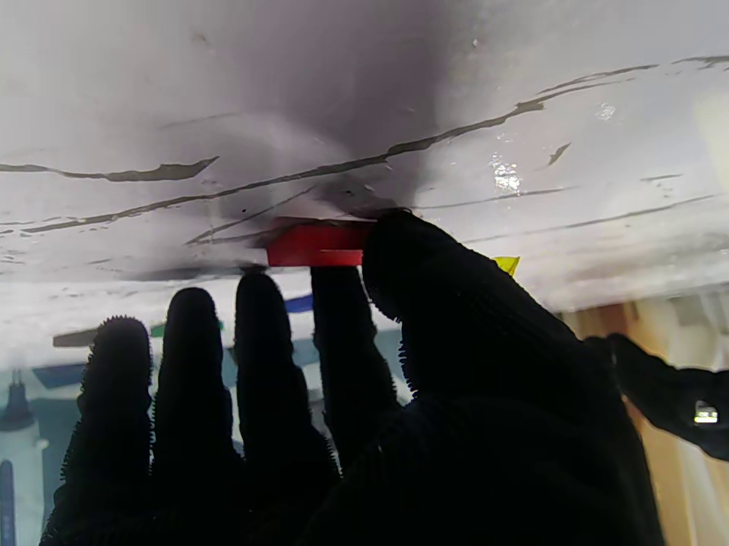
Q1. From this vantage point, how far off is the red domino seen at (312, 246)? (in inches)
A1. 3.7 in

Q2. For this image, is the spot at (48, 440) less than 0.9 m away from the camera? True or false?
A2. true

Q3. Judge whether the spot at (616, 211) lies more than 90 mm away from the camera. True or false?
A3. true

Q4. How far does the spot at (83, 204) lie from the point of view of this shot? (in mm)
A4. 73 mm

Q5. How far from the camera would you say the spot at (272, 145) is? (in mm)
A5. 67 mm

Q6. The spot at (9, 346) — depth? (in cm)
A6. 22.5 cm

